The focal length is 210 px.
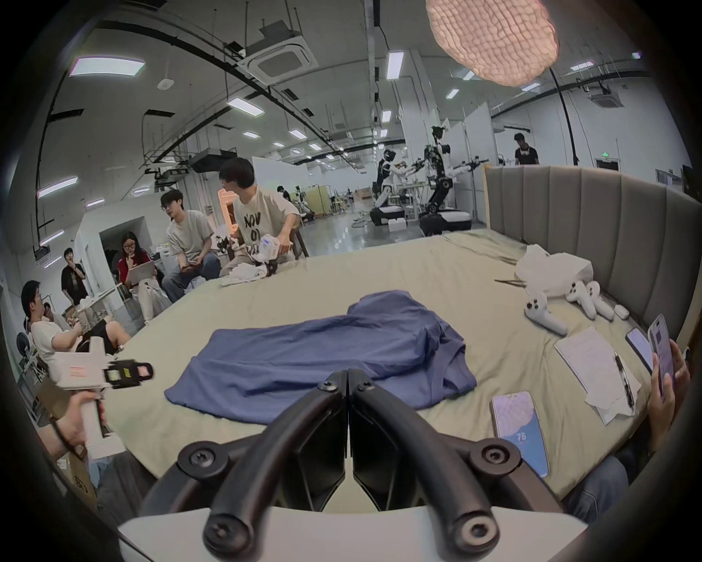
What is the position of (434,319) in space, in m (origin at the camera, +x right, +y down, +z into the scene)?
(0.192, 0.087, 0.450)

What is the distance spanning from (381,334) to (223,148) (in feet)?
27.37

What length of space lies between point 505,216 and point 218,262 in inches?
81.14

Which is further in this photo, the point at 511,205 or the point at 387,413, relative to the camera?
the point at 511,205

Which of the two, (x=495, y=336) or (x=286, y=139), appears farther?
(x=286, y=139)

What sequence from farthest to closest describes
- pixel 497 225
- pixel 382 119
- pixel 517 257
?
pixel 382 119 → pixel 497 225 → pixel 517 257

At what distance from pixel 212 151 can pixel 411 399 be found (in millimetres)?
7714

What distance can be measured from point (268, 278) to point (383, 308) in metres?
0.69

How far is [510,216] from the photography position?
2.505 feet

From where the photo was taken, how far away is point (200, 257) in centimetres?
153.9

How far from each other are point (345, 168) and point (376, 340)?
7.54 m

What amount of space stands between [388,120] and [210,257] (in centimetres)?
708.7

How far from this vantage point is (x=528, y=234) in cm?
66.3

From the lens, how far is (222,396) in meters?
0.33

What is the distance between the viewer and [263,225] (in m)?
1.36

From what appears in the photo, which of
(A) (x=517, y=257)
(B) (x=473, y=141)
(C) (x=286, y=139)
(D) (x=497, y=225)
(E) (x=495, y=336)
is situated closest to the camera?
(E) (x=495, y=336)

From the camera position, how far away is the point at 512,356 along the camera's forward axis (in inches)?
11.71

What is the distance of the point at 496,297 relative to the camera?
467mm

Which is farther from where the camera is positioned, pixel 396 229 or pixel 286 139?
pixel 286 139

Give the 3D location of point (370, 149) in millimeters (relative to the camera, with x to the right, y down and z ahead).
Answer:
(686, -4645, 6354)

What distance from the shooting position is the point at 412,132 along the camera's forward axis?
4681 mm

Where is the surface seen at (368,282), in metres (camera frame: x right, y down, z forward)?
(0.058, 0.004, 0.712)

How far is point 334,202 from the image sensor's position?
6.78 metres
